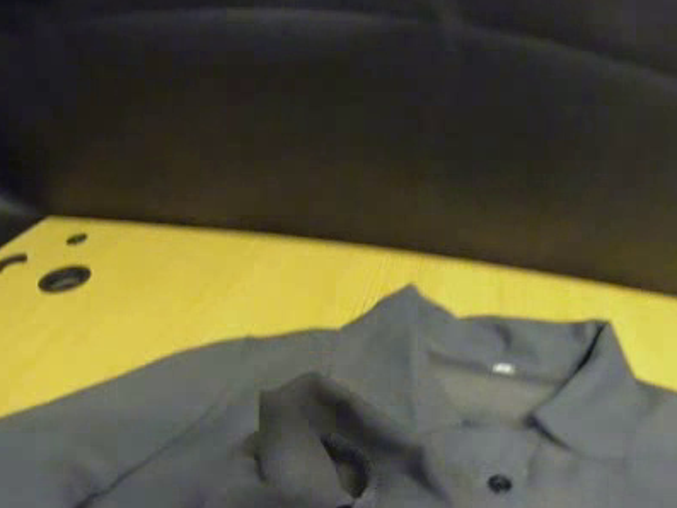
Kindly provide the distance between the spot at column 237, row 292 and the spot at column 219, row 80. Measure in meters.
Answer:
0.204 metres
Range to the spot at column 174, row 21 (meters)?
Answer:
0.375 metres
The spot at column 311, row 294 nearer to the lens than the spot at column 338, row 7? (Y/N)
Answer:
N
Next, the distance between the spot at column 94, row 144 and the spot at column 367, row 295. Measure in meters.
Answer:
0.307 metres
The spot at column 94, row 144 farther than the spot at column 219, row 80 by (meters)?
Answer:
0.069 metres
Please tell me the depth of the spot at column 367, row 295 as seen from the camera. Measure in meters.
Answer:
0.461 metres
